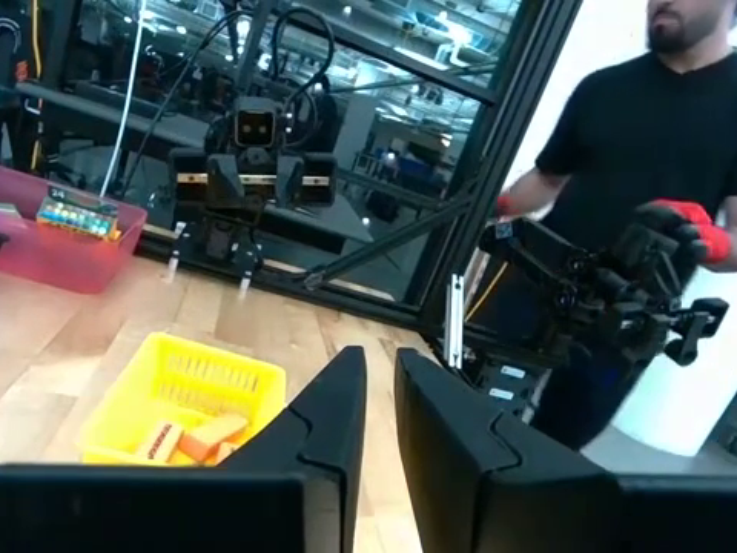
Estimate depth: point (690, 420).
About 1.864 metres.
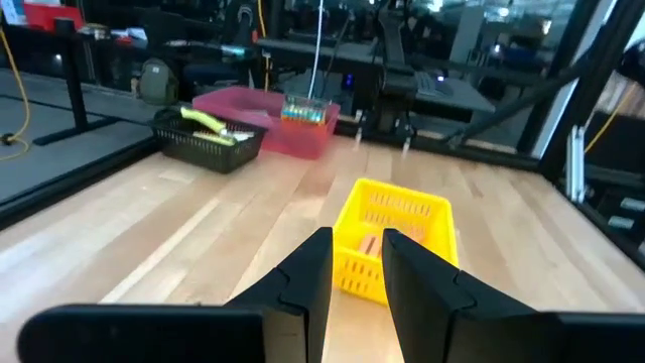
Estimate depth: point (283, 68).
About 1.172 metres.
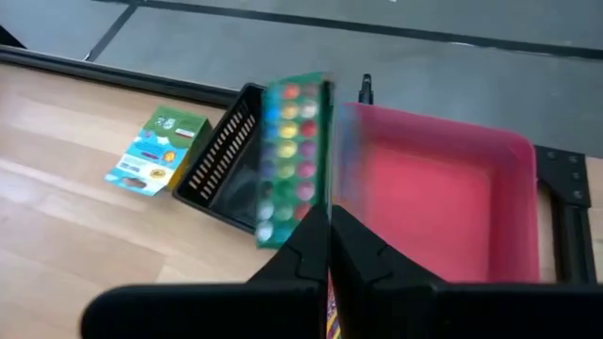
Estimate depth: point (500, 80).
About 1.462 metres.
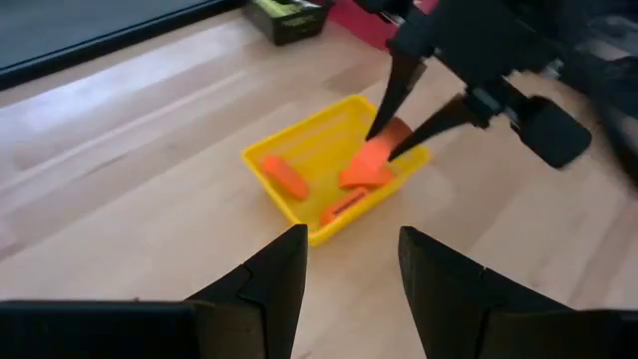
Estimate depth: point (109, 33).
About 0.463 metres.
